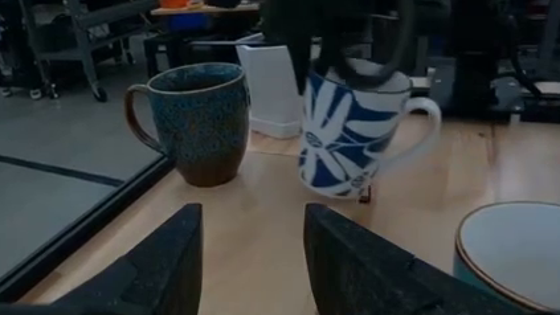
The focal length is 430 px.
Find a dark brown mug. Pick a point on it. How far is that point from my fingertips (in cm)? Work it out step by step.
Where the fingertips would meet: at (260, 227), depth ≈ 11.0 cm
Dark brown mug: at (197, 121), depth ≈ 40.5 cm
Forward = object depth - fingertip depth = 40.5 - 11.0 = 29.5 cm
Right of the fingertips ≈ -3.2 cm
Down from the fingertips ≈ -4.9 cm
Straight-line distance = √(forward² + right² + down²) = √(29.5² + (-3.2)² + (-4.9)²) = 30.1 cm
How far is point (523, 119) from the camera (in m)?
0.614
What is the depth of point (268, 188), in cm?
44.6
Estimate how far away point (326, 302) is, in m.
0.090
